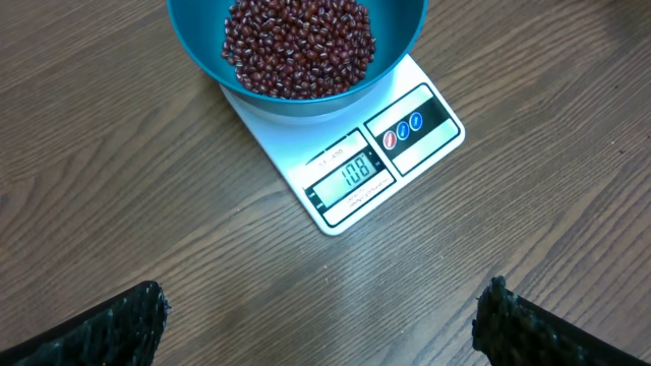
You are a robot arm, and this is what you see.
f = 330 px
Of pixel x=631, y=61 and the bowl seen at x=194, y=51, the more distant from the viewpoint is pixel x=631, y=61.
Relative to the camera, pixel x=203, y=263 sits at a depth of two hundred seventy-one millimetres.
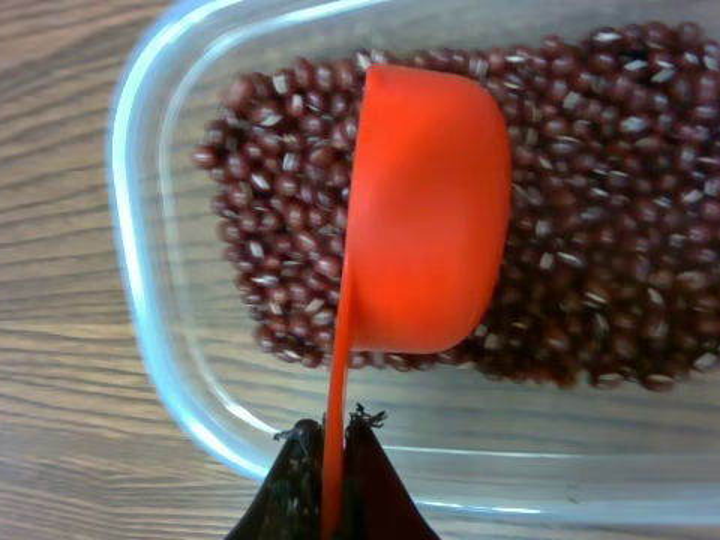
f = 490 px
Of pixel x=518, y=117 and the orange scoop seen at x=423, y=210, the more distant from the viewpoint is pixel x=518, y=117.
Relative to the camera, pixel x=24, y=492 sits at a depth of two hundred forty-two millimetres.
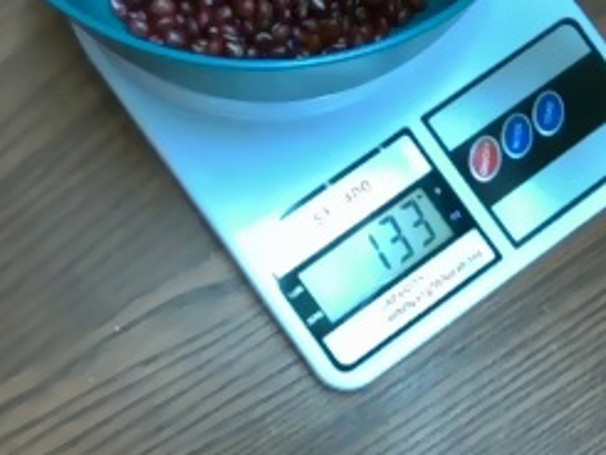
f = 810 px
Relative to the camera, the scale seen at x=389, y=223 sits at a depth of two hundred seventy-two millimetres.
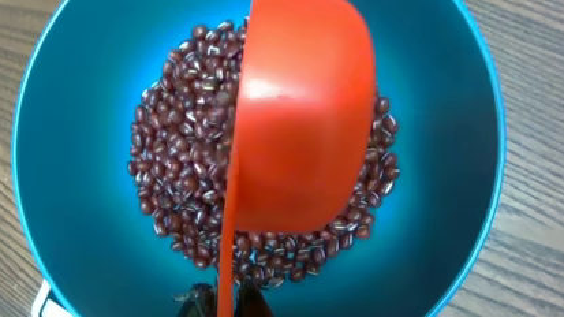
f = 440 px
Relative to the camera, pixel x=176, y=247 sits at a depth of one hundred ninety-eight millimetres.
